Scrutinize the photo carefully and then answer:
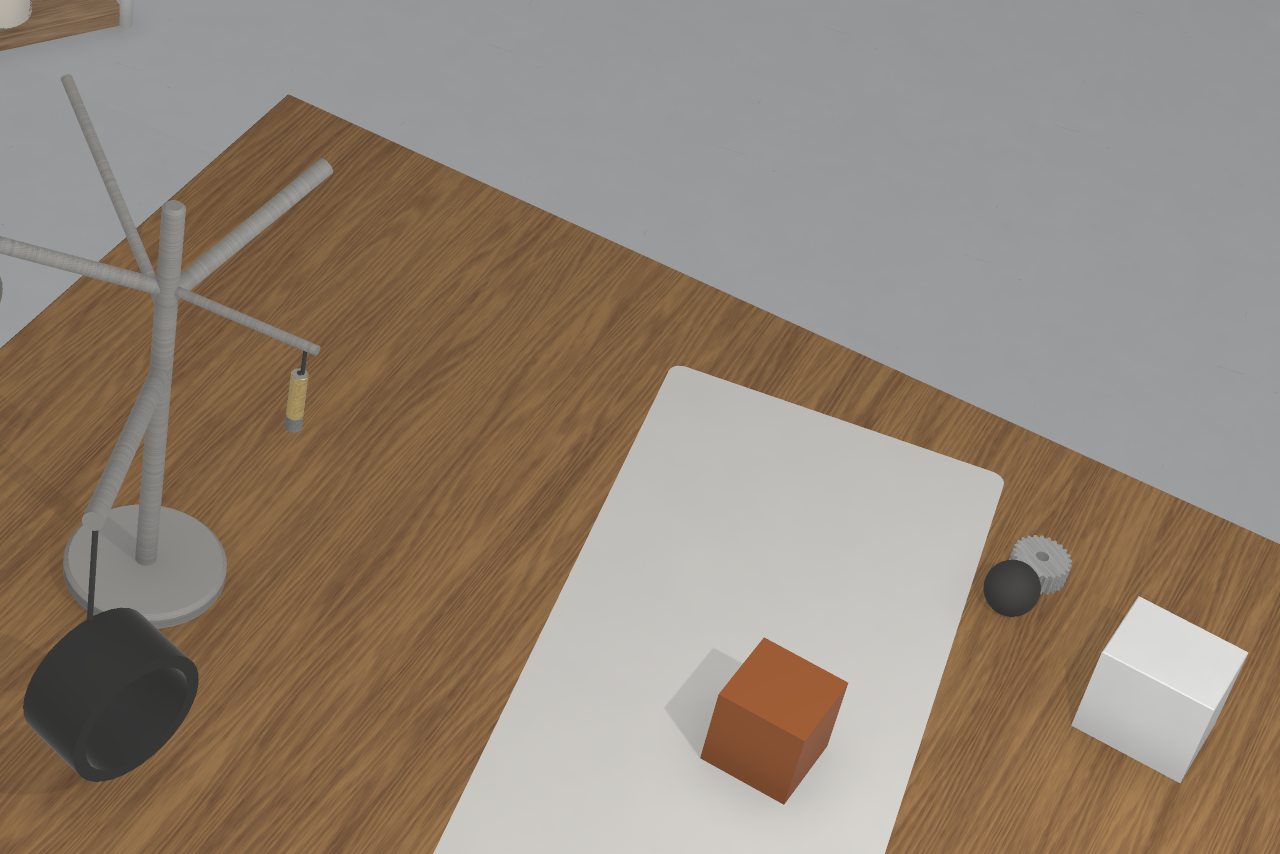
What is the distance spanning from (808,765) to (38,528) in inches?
20.98

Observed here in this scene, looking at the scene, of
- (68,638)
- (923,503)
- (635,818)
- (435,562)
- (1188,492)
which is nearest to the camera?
(68,638)

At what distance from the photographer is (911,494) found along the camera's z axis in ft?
6.701

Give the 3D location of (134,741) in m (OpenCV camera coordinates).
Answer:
(-0.306, 0.190, 1.700)

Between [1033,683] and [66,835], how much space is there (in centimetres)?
66.1

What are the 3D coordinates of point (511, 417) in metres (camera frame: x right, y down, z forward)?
(-0.093, -0.007, 2.028)

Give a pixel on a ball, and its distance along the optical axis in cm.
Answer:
(1012, 588), 194.0 cm

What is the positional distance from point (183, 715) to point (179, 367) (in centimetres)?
37.6

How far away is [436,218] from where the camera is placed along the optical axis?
2.180 metres

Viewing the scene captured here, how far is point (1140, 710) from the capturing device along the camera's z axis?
6.105 ft

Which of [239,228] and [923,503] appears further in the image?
[923,503]

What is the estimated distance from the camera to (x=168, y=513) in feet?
6.165

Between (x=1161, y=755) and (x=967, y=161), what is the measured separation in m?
1.925

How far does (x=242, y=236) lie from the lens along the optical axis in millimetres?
1711

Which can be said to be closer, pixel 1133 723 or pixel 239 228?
pixel 239 228

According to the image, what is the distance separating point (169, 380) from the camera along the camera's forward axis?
1.736 meters

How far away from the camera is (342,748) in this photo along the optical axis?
1.775 meters

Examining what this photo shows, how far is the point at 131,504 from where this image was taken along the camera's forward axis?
1899mm
